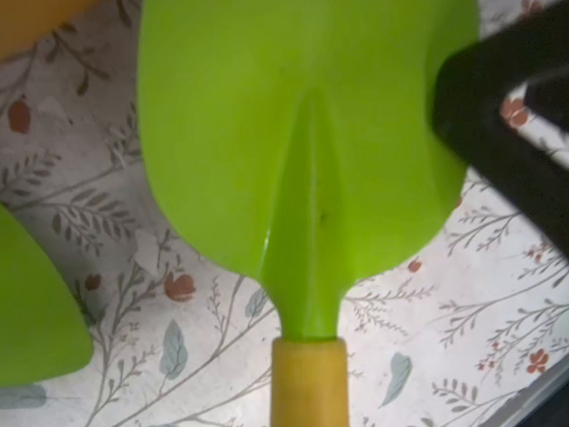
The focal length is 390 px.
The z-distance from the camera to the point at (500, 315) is 0.198 m.
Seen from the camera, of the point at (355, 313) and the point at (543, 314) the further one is the point at (543, 314).
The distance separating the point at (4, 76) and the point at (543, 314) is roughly 0.266 m.
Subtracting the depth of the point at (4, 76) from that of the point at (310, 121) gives -0.063 m.
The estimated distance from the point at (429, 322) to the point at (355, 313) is 0.041 m.
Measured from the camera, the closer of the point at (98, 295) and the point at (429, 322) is the point at (98, 295).
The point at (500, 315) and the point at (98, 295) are 0.194 m apart.
